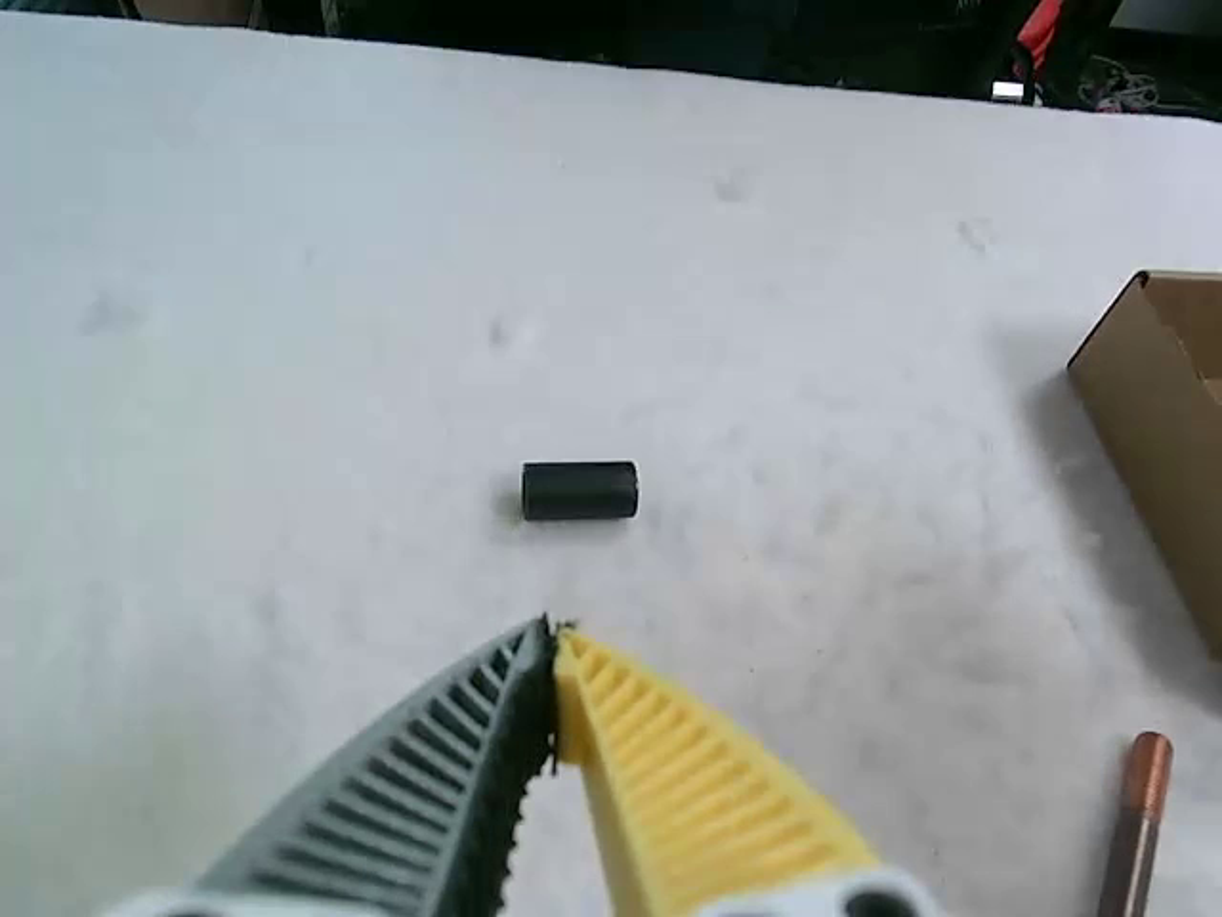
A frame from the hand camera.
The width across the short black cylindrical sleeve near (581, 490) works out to 18 millimetres.
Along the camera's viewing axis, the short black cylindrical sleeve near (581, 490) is 268 millimetres out.
